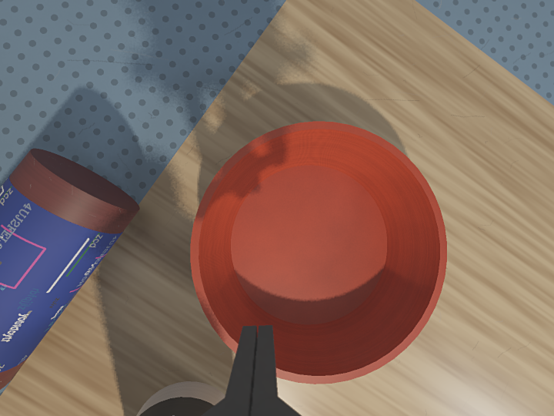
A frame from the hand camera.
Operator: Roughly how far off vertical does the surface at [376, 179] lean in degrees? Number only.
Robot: 24
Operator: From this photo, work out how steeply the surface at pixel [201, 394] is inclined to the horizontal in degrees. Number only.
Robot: 90
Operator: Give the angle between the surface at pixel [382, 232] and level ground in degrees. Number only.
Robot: 1
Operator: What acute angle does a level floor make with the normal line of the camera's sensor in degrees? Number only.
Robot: 85
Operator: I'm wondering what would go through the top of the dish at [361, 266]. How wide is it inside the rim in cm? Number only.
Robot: 13.4
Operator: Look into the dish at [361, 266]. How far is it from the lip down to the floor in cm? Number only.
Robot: 3.4
